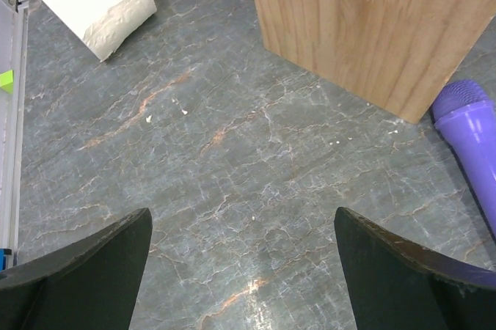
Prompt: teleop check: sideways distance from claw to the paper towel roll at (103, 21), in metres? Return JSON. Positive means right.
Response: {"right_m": -0.168}

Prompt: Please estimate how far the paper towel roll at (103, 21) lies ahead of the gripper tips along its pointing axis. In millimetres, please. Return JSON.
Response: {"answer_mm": 301}

